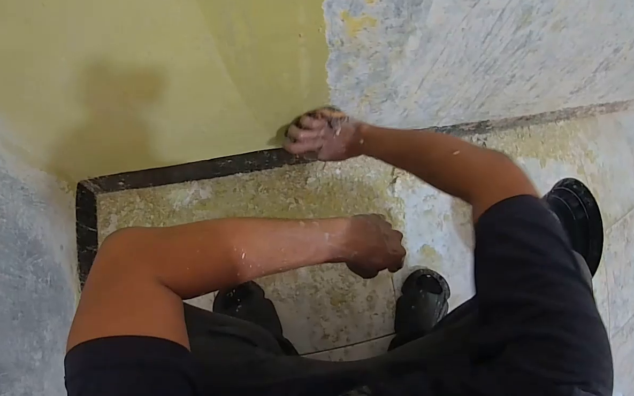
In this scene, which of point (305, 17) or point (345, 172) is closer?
point (305, 17)

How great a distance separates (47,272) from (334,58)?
63.3cm

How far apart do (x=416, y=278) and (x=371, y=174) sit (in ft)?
0.874

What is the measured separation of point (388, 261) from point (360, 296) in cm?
33.0

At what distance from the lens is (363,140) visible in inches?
20.25

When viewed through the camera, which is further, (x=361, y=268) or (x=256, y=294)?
(x=256, y=294)

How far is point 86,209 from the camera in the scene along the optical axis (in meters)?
0.644

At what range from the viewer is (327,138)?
0.539 metres

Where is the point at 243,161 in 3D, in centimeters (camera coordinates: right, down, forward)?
(-16.0, -7.8, 69.8)

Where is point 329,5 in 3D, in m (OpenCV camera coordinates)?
(0.020, -0.206, 0.313)

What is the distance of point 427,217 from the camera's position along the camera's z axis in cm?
76.4

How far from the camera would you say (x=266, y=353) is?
34.5 cm

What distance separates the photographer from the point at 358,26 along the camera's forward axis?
353 mm

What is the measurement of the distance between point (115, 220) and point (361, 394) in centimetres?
68.8

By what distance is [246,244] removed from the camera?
0.973 feet

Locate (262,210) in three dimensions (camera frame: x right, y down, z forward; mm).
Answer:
(-121, 28, 734)

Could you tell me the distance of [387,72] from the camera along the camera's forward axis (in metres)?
0.464

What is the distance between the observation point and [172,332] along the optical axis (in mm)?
212

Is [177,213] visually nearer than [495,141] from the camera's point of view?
Yes

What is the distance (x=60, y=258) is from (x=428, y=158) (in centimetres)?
69.2

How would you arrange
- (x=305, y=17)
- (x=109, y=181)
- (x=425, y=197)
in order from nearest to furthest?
(x=305, y=17) < (x=109, y=181) < (x=425, y=197)

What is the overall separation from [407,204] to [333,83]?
1.310 ft

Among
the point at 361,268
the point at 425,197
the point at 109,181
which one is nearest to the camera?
the point at 361,268
